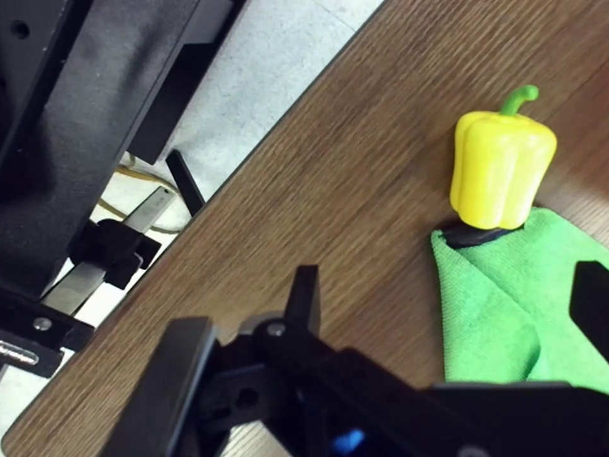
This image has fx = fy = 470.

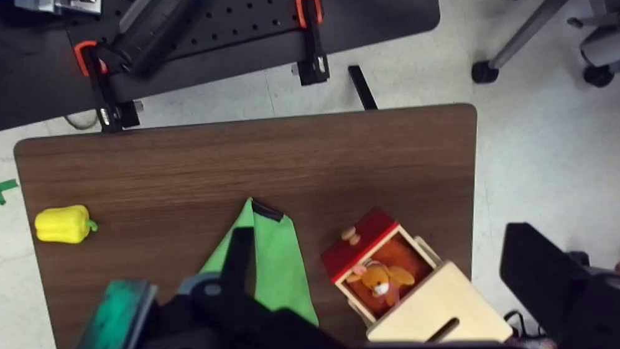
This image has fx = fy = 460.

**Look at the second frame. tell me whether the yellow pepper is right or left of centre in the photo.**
left

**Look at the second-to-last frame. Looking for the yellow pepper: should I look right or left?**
right

